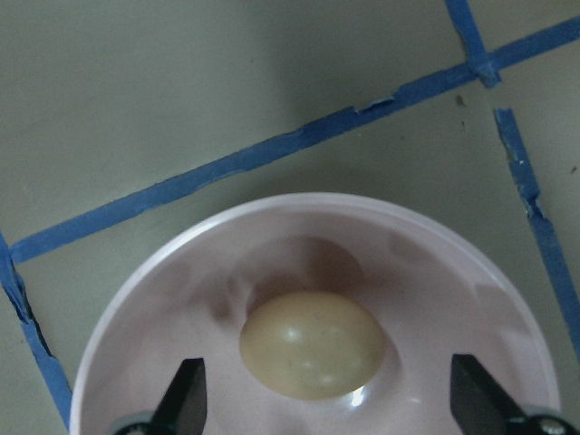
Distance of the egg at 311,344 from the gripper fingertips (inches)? 0.4
